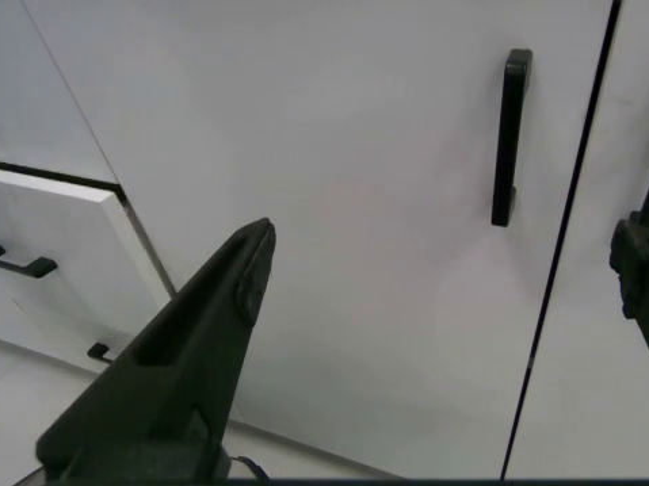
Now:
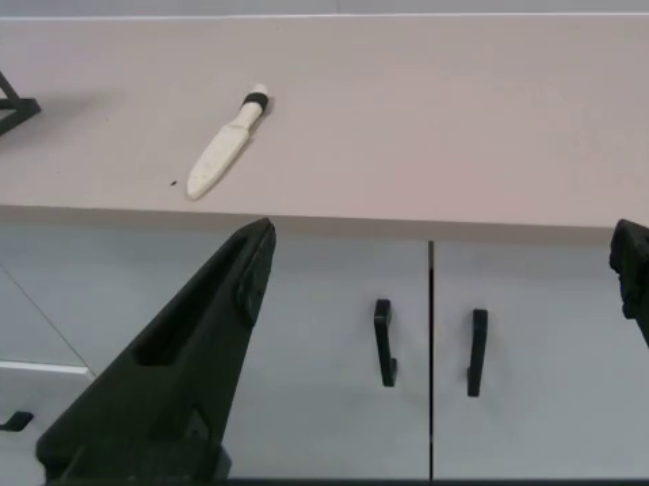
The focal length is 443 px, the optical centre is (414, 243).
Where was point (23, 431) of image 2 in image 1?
[44, 278]
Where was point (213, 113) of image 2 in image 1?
out of view
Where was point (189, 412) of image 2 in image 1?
on the gripper
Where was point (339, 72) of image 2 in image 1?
out of view
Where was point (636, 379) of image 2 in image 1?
out of view
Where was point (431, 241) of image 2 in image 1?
out of view
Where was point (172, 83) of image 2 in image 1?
out of view
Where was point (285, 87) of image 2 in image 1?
out of view
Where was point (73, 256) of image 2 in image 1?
out of view
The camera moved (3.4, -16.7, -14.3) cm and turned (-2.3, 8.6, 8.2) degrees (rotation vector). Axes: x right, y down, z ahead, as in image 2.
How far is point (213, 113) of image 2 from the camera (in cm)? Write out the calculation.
In image 1: out of view, so can't triangulate
Estimated depth ~ 44.0 cm
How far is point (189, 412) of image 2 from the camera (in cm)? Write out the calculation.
In image 1: it moves with the camera, so can't triangulate
Estimated depth ~ 7.3 cm
